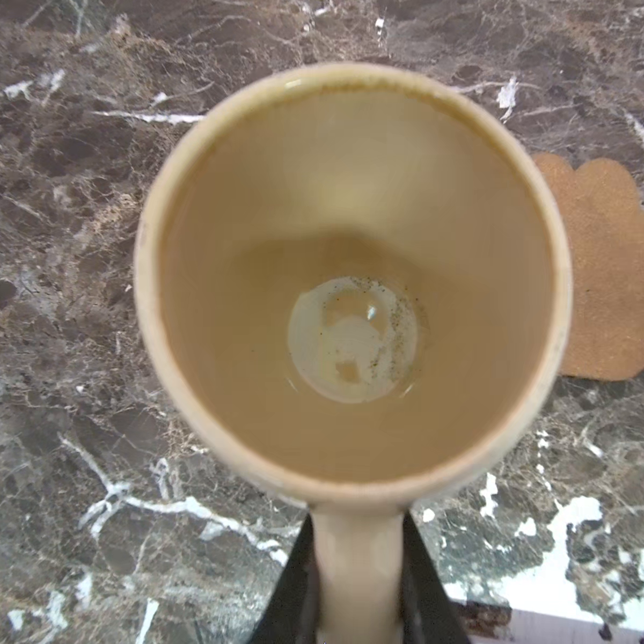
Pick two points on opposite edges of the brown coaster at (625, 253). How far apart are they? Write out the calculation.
Physical size ≈ 11.8 cm
Edges: (600, 158), (628, 378)
Size in pixels = √((628 - 600)² + (378 - 158)²) = 222 px
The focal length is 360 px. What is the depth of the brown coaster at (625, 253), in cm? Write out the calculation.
Distance from the camera = focal length × physical size / size in pixels = 360 × 11.8 / 222 = 19.1 cm
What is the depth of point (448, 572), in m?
0.186
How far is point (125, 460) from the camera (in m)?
0.205
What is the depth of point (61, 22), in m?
0.258
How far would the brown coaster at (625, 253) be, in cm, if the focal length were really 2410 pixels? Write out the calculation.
Distance from the camera = focal length × physical size / size in pixels = 2410 × 11.8 / 222 = 128.1 cm
